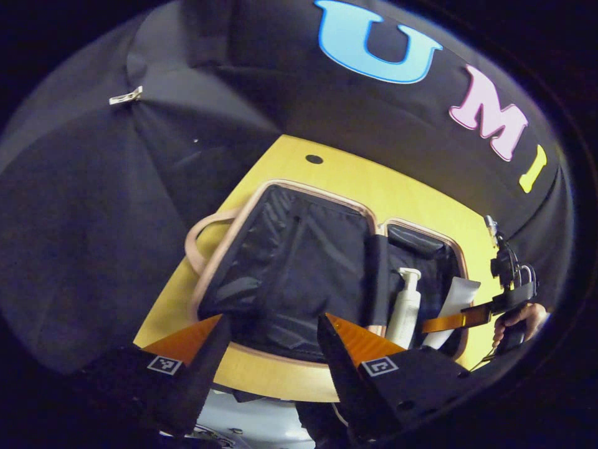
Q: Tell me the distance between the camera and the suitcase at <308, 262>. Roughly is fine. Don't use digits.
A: Two hundred ninety millimetres
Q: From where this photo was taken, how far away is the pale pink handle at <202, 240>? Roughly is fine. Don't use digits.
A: Three hundred four millimetres
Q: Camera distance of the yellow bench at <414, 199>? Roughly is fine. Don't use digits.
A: Five hundred sixty-four millimetres
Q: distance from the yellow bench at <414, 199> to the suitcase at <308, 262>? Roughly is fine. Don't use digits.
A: Four hundred seventy-eight millimetres
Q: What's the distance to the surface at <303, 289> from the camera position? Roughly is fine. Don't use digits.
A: Two hundred sixty millimetres
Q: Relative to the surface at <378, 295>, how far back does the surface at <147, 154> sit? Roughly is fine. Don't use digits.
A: One hundred fifty-one millimetres
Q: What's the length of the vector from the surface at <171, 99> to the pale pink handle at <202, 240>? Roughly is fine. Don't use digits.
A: Four hundred ninety-four millimetres
